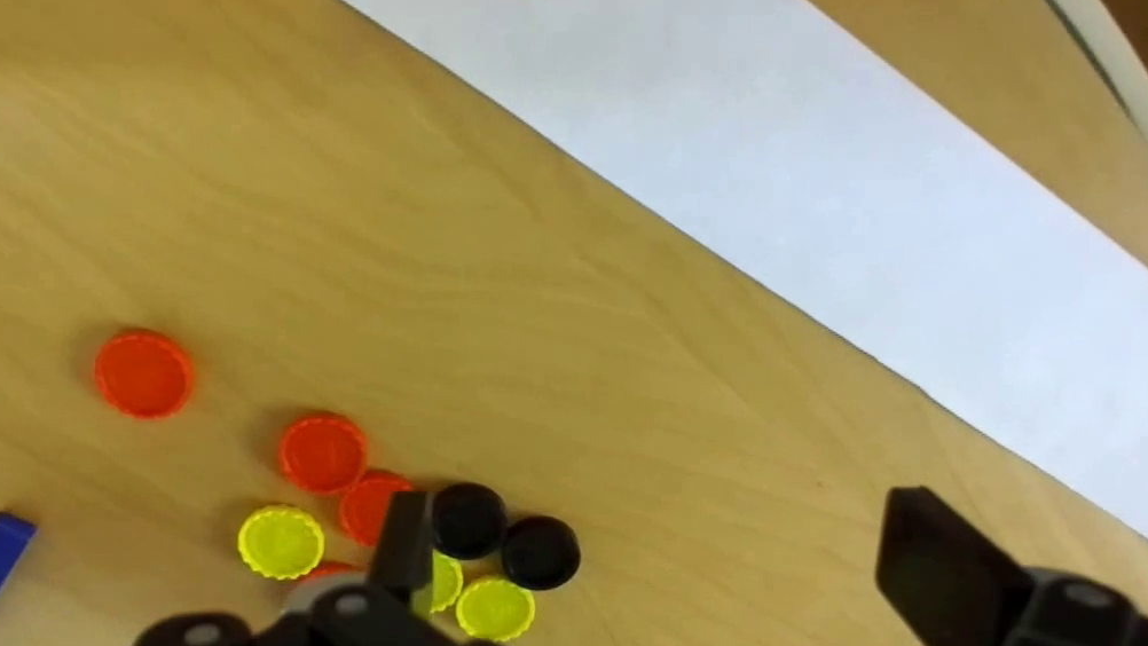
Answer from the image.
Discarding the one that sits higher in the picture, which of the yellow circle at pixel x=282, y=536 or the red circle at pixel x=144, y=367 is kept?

The yellow circle.

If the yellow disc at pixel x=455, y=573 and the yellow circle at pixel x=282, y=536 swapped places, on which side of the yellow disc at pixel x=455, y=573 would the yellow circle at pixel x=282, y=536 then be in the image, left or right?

Right.

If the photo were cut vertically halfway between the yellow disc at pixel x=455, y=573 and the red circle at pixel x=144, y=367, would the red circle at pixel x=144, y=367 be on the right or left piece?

Left.

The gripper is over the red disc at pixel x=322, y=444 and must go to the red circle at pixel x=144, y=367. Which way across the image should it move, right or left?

Left.

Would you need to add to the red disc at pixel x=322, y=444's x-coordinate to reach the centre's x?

Yes.

